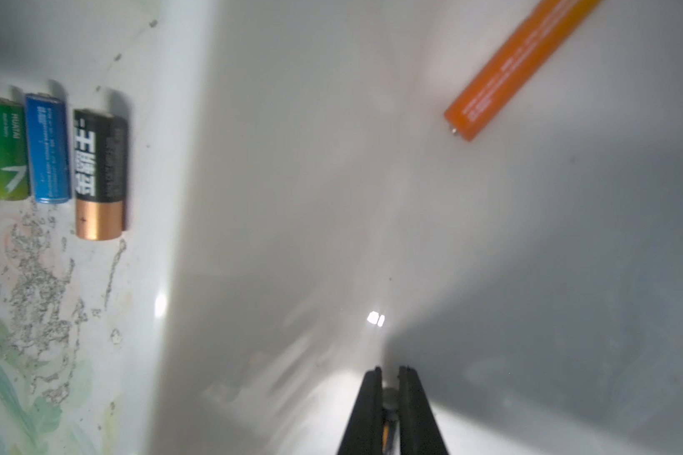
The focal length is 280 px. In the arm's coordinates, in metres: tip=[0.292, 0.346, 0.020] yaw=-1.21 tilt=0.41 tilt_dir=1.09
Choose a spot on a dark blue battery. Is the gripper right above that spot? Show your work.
Dark blue battery: pixel (51, 179)
Going straight down, the gripper lands at: (385, 375)
Error right in the picture ≈ -0.163 m
Error up in the picture ≈ 0.061 m
Picture right, in the arm's axes = (cos(yaw), sin(yaw)) = (cos(-1.21), sin(-1.21)) = (0.353, -0.936)
Picture up, in the arm's axes = (-sin(yaw), cos(yaw)) = (0.936, 0.353)
Move = error right × picture right + error up × picture up = -0.163 × (0.353, -0.936) + 0.061 × (0.936, 0.353) = (0.000, 0.174) m
Goal = tip + move = (0.292, 0.346) + (0.000, 0.174) = (0.292, 0.520) m
Distance to move = √(0.000² + 0.174²) = 0.174 m
Lined up (within 0.02 m)? 0.174 ≥ 0.02, so no
